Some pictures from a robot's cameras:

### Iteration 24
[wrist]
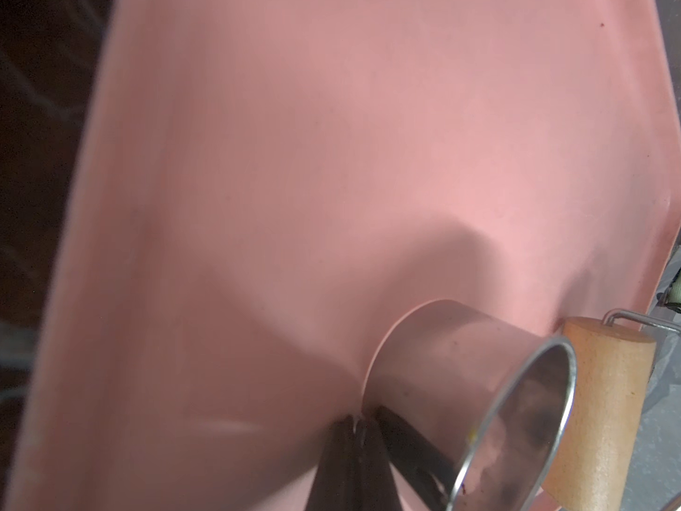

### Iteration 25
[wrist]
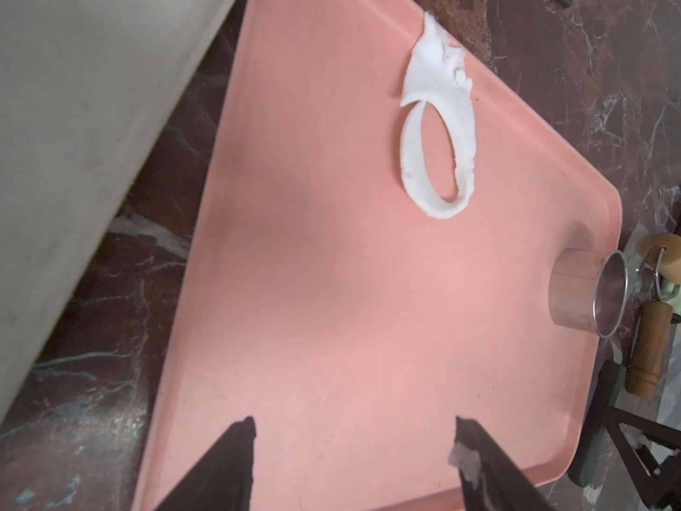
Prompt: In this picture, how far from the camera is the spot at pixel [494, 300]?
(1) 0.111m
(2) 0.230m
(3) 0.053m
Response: 2

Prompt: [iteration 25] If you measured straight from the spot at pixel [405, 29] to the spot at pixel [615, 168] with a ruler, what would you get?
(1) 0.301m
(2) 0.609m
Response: 1

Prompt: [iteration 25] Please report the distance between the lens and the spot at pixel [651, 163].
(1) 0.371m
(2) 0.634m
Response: 1

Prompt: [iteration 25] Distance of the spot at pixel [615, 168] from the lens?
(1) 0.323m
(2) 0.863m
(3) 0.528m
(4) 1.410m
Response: 1

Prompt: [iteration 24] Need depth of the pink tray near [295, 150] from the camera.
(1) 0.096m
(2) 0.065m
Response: 2

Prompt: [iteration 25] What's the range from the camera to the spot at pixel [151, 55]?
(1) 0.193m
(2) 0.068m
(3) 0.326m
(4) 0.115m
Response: 4

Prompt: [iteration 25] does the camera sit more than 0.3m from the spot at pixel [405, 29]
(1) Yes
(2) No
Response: 2

